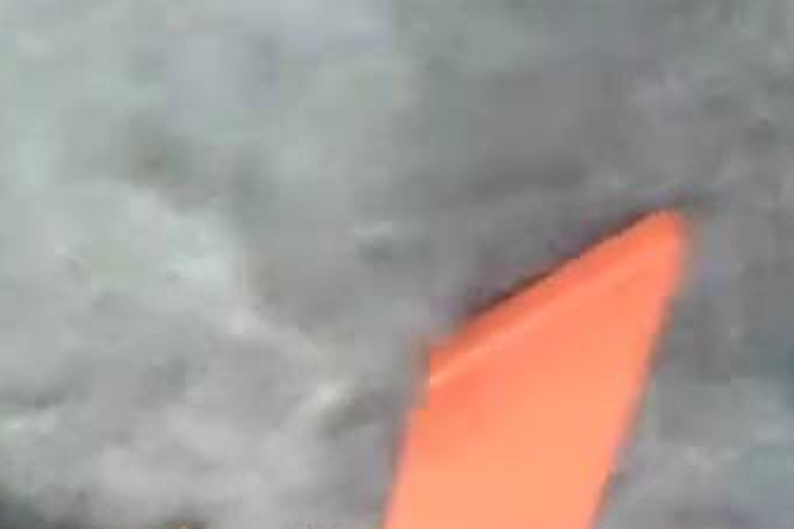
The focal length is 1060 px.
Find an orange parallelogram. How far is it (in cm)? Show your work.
Pixel: (529, 396)
Edges: (420, 402), (611, 467)
Size in pixels = sqrt((611 - 420)^2 + (467 - 402)^2) = 202 px
Physical size ≈ 2.8 cm
Depth = focal length * physical size / size in pixels = 1060 * 2.8 / 202 = 14.7 cm
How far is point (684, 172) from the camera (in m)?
0.124
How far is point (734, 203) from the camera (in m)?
0.126
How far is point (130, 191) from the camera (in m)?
0.128
